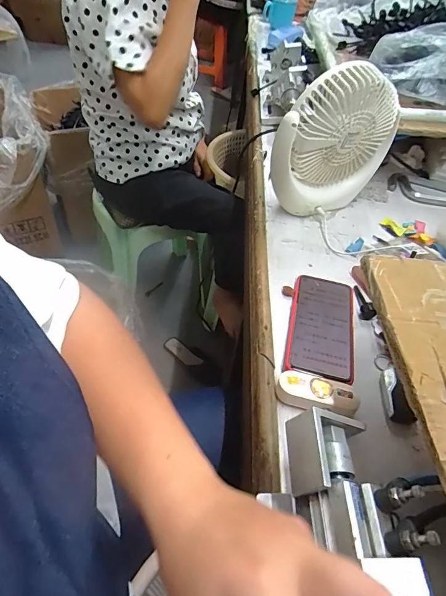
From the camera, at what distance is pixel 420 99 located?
671mm

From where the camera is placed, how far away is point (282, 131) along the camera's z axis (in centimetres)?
54.6

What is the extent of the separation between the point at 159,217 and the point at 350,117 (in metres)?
0.543

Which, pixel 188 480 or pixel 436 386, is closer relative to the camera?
pixel 188 480

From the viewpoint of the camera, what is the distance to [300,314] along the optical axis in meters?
0.484

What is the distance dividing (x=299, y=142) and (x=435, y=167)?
39.1cm

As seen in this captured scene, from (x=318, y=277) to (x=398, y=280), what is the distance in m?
0.182

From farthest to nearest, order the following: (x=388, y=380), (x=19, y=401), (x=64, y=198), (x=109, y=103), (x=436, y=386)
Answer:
(x=64, y=198)
(x=109, y=103)
(x=388, y=380)
(x=436, y=386)
(x=19, y=401)

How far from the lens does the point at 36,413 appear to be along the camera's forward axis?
0.235 metres

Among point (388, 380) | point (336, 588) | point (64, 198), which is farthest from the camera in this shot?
point (64, 198)

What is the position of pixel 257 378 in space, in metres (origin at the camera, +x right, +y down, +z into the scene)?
(0.040, 0.091, 0.439)

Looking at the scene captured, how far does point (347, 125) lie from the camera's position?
20.76 inches

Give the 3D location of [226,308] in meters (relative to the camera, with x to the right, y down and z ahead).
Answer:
(0.009, 0.028, 1.074)

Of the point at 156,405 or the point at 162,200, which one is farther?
the point at 162,200

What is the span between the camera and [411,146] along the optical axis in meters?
0.813

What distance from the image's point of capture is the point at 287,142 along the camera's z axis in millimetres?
544

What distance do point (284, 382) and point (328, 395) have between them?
0.046m

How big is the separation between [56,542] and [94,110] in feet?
2.820

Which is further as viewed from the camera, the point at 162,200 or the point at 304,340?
the point at 162,200

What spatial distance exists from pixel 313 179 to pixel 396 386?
33.6 centimetres

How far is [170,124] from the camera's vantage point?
88.7 centimetres

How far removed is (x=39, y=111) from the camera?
1.451 metres

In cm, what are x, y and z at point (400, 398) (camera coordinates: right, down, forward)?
(19.4, 11.0, 42.3)
